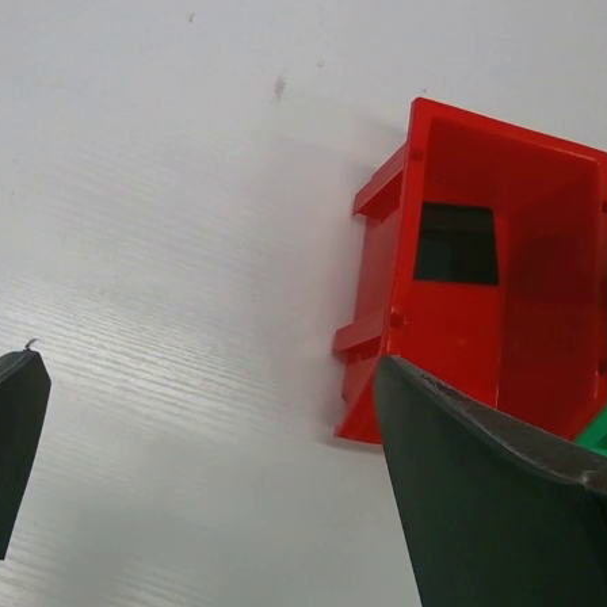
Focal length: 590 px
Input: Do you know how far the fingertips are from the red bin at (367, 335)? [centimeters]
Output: 16.8
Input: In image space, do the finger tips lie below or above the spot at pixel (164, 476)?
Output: above
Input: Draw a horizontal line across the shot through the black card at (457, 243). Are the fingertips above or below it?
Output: below
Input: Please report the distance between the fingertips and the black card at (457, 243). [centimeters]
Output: 27.7
